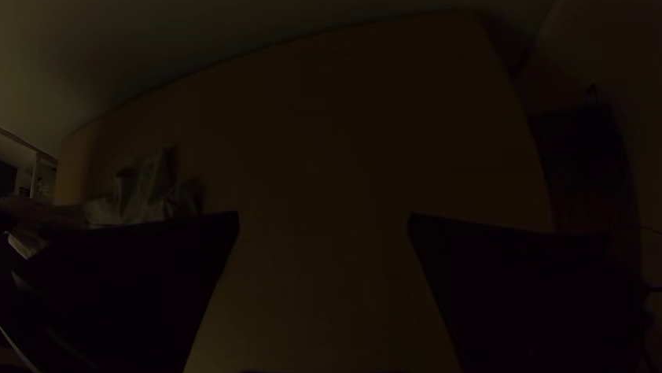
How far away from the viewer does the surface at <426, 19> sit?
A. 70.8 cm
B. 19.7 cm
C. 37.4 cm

C.

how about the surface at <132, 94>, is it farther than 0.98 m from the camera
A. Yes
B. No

B.

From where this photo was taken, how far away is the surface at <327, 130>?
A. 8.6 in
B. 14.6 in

B.

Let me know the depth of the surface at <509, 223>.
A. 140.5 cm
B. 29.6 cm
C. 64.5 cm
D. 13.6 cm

B.

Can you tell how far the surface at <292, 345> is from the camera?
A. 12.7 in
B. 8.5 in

A.

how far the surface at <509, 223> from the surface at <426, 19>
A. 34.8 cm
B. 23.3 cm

A.

